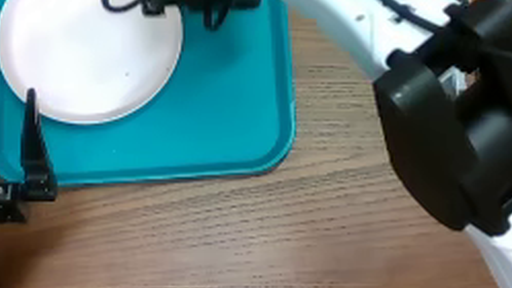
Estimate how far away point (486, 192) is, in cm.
55.3
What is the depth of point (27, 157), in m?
0.70
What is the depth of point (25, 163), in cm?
69.6
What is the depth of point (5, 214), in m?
0.72
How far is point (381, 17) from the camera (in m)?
0.56
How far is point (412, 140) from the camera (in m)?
0.53
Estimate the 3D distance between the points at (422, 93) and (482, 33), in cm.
5.0
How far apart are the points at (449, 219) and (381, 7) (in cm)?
13.6
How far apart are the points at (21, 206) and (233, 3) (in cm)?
25.6
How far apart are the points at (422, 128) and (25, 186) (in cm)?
33.7
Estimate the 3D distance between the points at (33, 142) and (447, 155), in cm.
32.0
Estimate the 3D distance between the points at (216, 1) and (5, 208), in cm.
25.8
